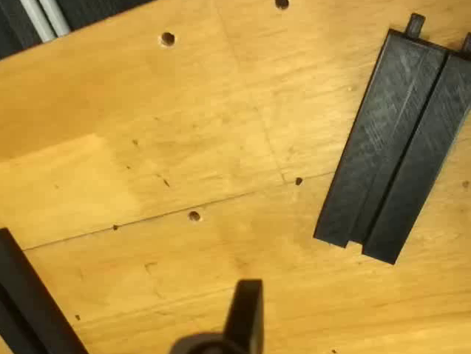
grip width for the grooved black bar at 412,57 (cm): 3.5
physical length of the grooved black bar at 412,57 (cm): 15.1
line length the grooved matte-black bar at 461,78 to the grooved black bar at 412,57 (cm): 3.2
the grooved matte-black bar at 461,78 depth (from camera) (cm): 32.4
